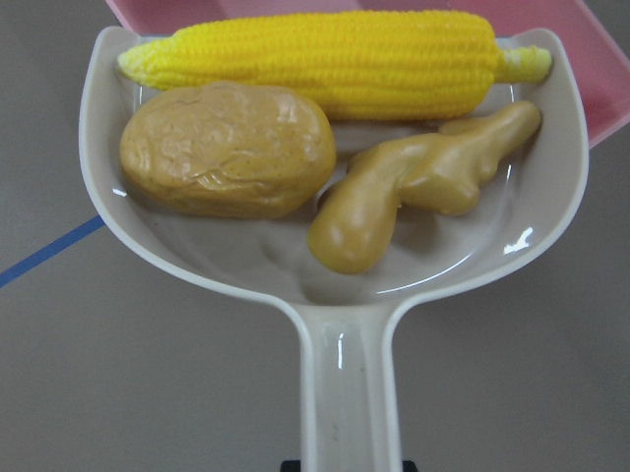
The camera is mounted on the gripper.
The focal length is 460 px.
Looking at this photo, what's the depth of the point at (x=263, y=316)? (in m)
0.36 m
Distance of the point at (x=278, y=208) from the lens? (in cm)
18 cm
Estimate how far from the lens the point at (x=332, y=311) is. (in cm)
15 cm
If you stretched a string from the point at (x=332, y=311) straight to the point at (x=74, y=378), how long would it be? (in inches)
12 in
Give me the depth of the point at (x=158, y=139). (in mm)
170 mm
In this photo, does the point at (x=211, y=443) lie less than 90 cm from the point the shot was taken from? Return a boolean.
true
